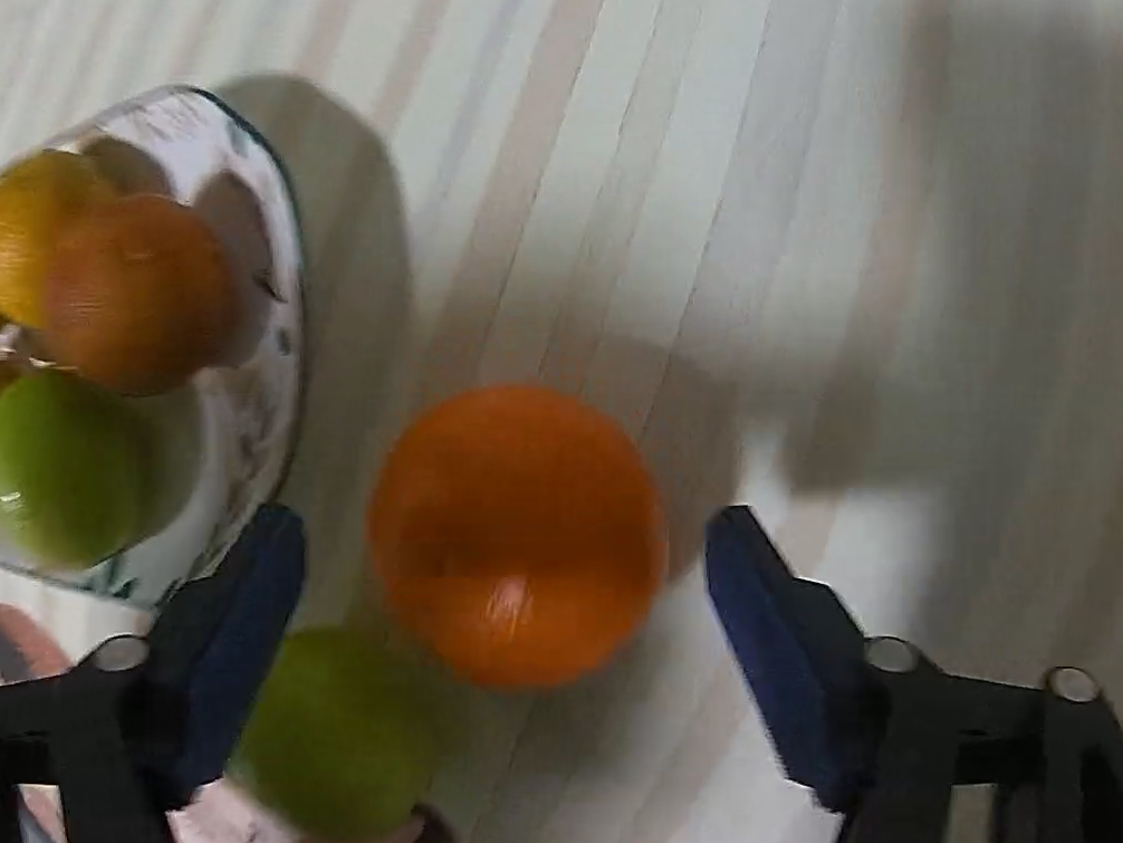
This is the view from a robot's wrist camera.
**What is the depth value of the small orange at (516, 511), in mm?**
117

**From this photo, how wide is the small orange at (516, 511), in mm?**
59

